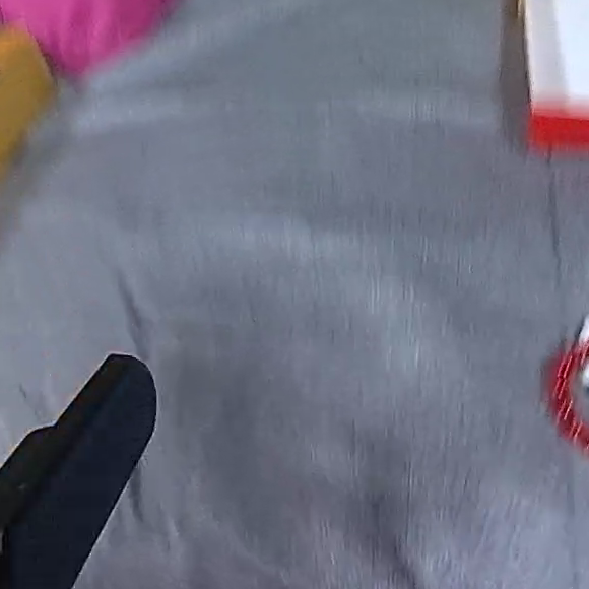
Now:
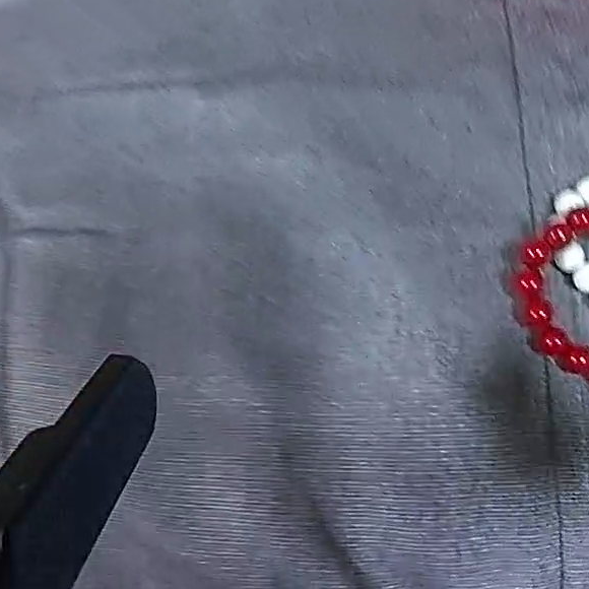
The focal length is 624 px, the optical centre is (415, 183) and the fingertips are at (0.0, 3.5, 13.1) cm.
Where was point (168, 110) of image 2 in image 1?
[280, 235]
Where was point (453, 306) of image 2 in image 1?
[502, 403]
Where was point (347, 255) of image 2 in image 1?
[425, 362]
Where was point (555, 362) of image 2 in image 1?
[576, 446]
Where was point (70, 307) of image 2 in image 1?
[196, 389]
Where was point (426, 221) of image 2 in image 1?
[484, 339]
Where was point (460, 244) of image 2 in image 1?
[509, 357]
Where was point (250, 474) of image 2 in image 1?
[347, 520]
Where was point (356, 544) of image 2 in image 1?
[422, 573]
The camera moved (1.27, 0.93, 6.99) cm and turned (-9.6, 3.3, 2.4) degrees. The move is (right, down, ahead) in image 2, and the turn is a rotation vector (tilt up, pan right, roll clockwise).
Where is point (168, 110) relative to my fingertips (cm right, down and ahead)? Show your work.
Same point in image 1: (280, 235)
Lens distortion: too large to triangulate
Depth by eye: about 24.1 cm
Right of the camera: about -10.2 cm
Down from the camera: about -3.0 cm
Offset = (right, down, depth) - fingertips = (-10.2, -3.0, 24.1) - (0.0, 3.5, 13.1) = (-10.2, -6.5, 11.0) cm
Is that point where the fingertips would close? no
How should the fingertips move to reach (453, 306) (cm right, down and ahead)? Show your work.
Same point in image 1: (502, 403)
Lens distortion: too large to triangulate
Depth by eye: about 18.9 cm
Right of the camera = (x - centre x) * depth / focal length = (453 - 415) * 18.9 / 624 = 1.2 cm
Down from the camera = (y - centre y) * depth / focal length = (306 - 183) * 18.9 / 624 = 3.7 cm
Offset = (right, down, depth) - fingertips = (1.2, 3.7, 18.9) - (0.0, 3.5, 13.1) = (1.2, 0.2, 5.8) cm
Is that point where the fingertips would close? no
